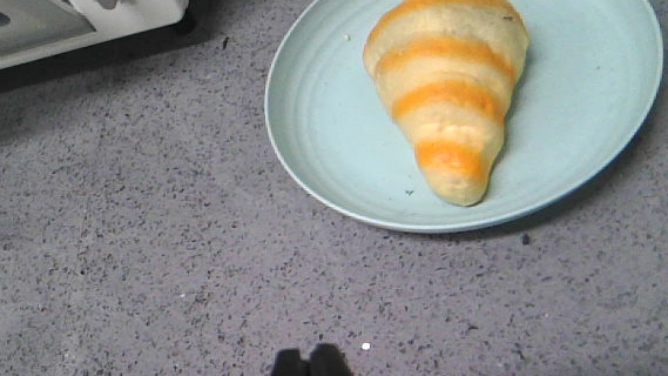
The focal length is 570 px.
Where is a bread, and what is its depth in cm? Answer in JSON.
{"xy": [449, 75], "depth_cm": 27.6}
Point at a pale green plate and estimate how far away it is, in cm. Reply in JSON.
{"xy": [334, 116], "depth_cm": 33.9}
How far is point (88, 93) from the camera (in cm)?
42.1
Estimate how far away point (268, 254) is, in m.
0.31
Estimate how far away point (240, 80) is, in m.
0.38
